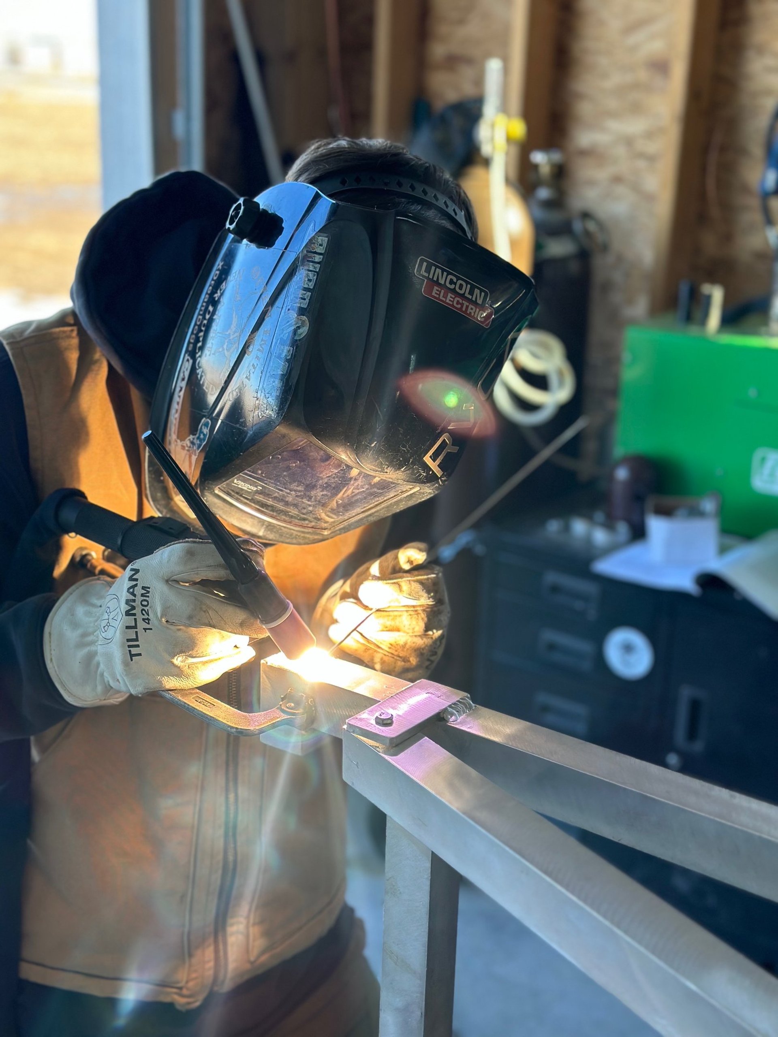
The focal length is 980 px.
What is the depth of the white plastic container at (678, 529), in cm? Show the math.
Edge pixels: (645, 529), (719, 529)
Physical size ≈ 17.5 cm
Size in pixels = 719 − 645 = 74 px
Depth = focal length × physical size / size in pixels = 980 × 17.5 / 74 = 231.8 cm
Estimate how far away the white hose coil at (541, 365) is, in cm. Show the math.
Edge pixels: (533, 328), (533, 427)
Physical size ≈ 27.3 cm
Size in pixels = 427 − 328 = 99 px
Depth = focal length × physical size / size in pixels = 980 × 27.3 / 99 = 270.2 cm
